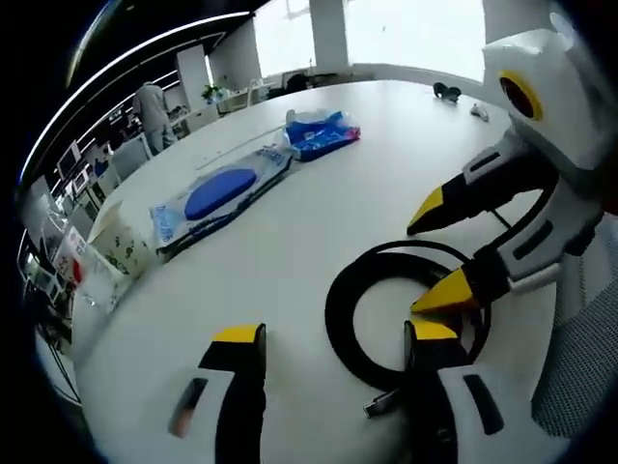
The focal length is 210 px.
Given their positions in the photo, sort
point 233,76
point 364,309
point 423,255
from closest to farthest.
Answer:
point 364,309, point 423,255, point 233,76

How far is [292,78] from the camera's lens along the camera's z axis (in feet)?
6.295

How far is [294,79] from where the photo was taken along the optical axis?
1.926 metres

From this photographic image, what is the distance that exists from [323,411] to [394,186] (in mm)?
224

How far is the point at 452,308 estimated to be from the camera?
0.103 m

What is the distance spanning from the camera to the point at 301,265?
0.162m

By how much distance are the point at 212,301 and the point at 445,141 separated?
1.425 ft

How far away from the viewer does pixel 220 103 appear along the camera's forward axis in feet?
7.317

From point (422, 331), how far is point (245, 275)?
139 millimetres

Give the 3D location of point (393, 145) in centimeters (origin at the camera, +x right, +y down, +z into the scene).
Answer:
(10.6, -15.3, 30.2)

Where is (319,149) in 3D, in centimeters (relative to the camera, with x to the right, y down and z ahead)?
(-1.5, -13.2, 28.4)

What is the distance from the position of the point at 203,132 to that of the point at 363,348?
33.44 inches

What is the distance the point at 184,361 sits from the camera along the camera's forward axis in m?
0.109

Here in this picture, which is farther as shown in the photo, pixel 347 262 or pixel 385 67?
pixel 385 67

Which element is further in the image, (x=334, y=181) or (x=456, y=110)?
(x=456, y=110)

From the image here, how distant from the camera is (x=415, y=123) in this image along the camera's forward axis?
39.0 centimetres

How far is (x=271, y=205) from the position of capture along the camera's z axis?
22.1cm

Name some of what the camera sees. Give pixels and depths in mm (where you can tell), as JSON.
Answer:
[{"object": "blue pouch", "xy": [319, 130], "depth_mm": 318}, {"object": "dark blue disc", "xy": [217, 193], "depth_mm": 230}, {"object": "black cable", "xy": [340, 311]}, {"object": "white table", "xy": [290, 242], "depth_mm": 181}, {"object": "paper cup", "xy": [121, 246]}]
